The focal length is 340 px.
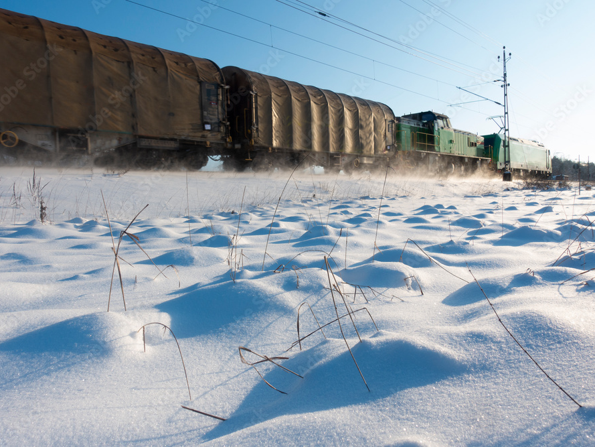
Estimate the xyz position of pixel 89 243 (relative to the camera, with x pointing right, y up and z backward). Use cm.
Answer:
(-161, -15, -256)

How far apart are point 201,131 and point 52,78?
3.75 m

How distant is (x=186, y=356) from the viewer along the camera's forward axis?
101 cm

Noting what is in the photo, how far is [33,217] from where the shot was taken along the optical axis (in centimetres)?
397

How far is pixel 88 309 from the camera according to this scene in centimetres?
127

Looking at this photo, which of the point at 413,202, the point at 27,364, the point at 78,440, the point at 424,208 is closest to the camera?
the point at 78,440

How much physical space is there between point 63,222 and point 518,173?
29.0m

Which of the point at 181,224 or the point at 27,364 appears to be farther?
the point at 181,224

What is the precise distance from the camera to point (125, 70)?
28.5 ft

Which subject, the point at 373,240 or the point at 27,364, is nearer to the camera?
the point at 27,364

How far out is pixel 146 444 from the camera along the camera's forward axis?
668 mm

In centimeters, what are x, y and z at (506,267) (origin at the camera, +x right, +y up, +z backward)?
(110, -23, -184)

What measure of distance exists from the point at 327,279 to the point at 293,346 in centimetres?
55

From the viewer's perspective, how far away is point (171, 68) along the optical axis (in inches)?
372

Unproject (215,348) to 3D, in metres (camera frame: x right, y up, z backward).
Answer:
(-0.26, -0.40, -1.06)

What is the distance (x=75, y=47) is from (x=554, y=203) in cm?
1039

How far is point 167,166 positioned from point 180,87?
229 centimetres

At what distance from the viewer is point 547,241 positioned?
8.31 ft

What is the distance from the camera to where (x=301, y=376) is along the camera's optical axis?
0.90 meters

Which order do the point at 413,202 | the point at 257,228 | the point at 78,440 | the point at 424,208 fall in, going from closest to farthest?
the point at 78,440 < the point at 257,228 < the point at 424,208 < the point at 413,202

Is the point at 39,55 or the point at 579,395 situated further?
the point at 39,55

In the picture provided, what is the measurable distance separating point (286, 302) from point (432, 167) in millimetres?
18082

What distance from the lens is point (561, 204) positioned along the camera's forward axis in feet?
17.1
